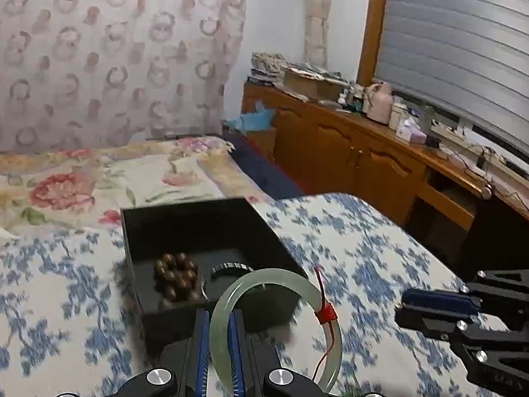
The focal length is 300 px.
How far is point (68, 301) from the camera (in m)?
0.25
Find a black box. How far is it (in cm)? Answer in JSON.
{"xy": [215, 231], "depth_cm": 31.8}
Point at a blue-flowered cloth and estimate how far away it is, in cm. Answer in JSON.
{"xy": [19, 324], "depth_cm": 21.8}
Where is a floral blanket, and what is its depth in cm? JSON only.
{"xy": [68, 189], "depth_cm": 97.6}
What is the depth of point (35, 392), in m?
0.17
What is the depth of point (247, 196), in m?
1.03
